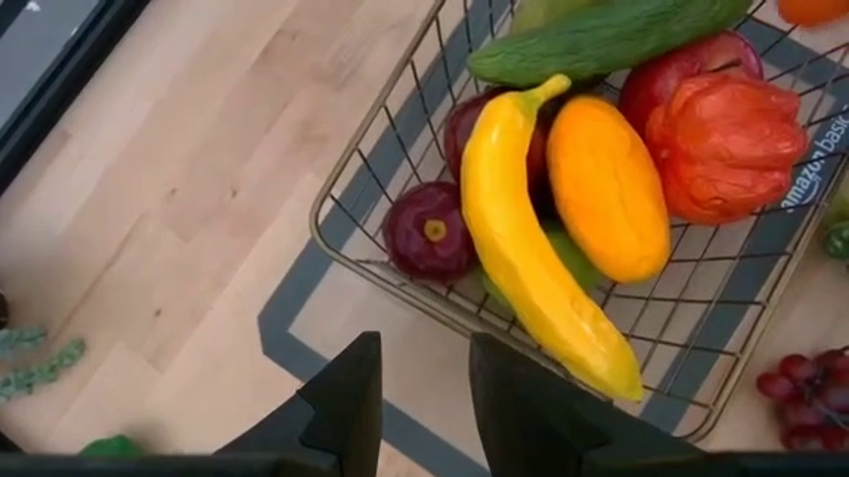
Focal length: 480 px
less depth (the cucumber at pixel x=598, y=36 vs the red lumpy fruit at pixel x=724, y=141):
the red lumpy fruit
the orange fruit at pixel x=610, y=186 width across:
53 millimeters
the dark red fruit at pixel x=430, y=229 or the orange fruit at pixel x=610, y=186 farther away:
the dark red fruit
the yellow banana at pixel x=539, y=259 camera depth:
251 millimeters
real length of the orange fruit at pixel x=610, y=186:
108 millimeters
